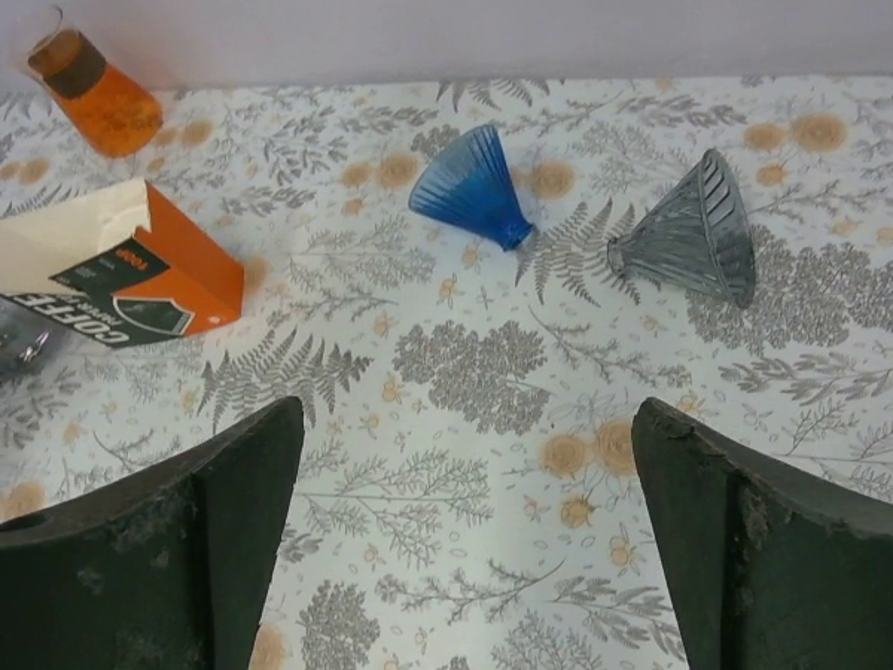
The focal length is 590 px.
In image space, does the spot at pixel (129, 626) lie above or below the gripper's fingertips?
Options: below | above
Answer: below
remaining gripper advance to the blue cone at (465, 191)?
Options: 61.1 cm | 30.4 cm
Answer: 30.4 cm
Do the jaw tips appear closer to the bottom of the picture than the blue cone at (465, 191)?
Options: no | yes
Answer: yes
